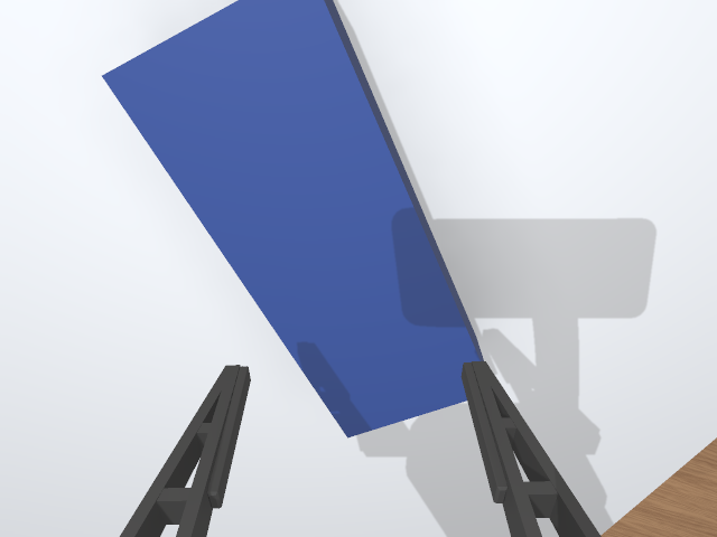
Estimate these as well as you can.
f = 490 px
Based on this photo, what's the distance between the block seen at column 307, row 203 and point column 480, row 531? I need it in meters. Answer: About 0.224 metres.
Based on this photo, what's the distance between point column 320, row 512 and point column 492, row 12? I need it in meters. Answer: About 0.244 metres.
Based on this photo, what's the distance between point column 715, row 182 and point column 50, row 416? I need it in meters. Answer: About 0.286 metres.
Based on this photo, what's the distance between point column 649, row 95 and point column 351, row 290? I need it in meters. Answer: About 0.111 metres.
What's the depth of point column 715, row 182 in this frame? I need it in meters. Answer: About 0.167 metres.
